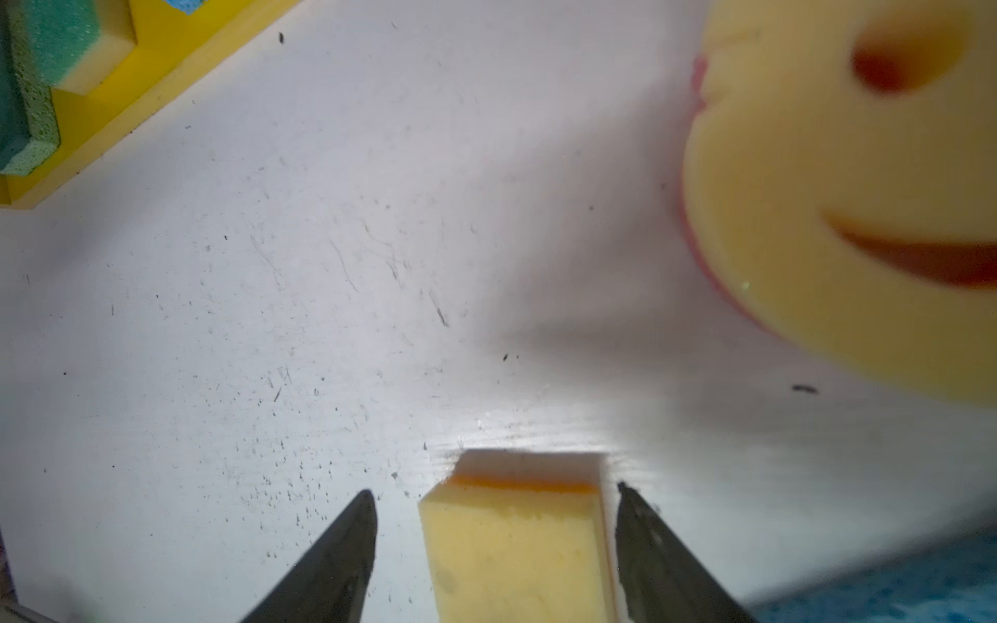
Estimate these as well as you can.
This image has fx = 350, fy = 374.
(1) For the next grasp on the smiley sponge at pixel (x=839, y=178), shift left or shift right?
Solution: right
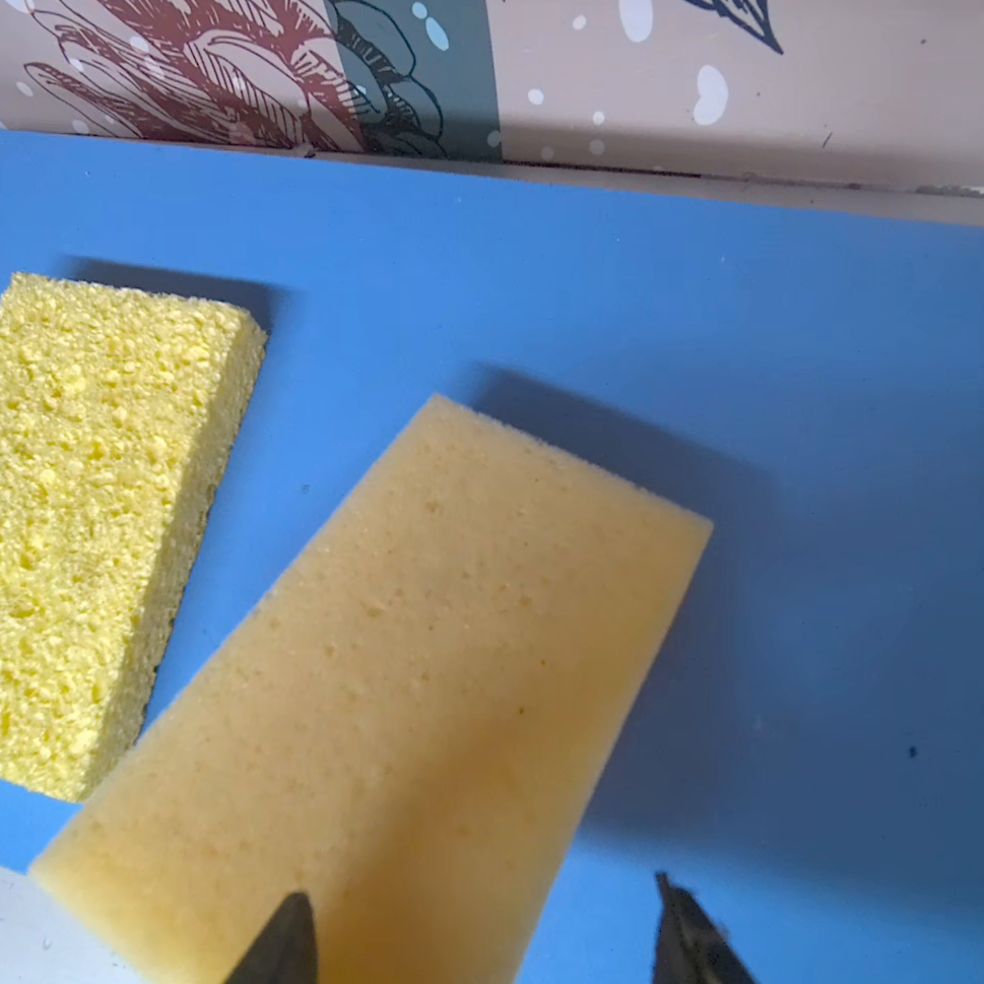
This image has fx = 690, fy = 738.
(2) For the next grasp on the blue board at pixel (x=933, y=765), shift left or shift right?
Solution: right
